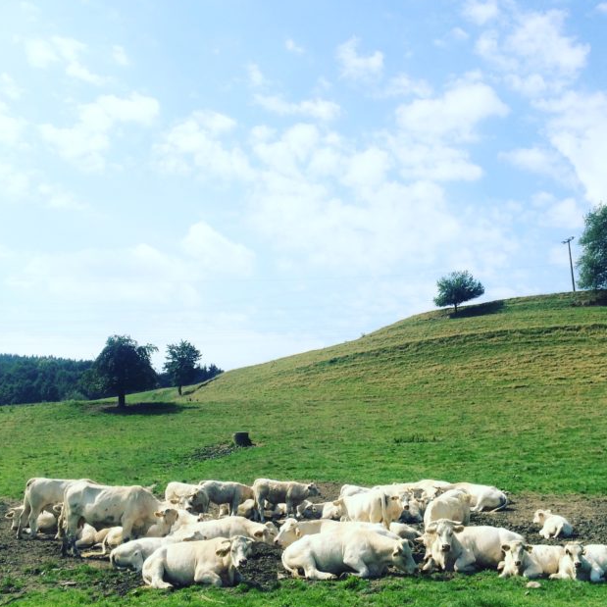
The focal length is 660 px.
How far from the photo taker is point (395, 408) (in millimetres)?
51194

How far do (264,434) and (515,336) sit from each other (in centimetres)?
3974

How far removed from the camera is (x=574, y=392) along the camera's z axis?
50.2 metres

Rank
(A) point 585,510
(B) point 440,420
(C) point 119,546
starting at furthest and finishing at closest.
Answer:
(B) point 440,420
(A) point 585,510
(C) point 119,546

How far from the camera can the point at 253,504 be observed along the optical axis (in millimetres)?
19260

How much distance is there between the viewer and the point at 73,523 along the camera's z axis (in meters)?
15.4

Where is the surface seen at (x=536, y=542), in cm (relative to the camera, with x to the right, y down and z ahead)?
(494, 507, 1396)

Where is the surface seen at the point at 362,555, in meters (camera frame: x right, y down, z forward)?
(1.08, 4.61, 12.18)

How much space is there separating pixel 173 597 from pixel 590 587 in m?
6.90

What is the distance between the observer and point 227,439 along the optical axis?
4058 centimetres

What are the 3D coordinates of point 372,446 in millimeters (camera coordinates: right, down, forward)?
(3664, 7635, 35322)

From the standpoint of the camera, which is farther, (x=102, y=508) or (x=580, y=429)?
(x=580, y=429)

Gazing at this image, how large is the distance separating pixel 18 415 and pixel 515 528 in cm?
5237

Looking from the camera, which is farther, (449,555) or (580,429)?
(580,429)

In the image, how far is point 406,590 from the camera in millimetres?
11005

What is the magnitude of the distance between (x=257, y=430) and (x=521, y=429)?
55.0 ft

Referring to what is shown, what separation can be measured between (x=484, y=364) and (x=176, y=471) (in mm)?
40864

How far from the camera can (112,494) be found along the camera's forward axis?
15.5m

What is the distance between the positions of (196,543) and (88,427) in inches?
1701

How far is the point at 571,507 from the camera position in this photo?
18.3 meters

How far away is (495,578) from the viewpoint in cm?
1176

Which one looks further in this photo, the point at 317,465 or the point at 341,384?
the point at 341,384

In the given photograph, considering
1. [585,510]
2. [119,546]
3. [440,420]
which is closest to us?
[119,546]
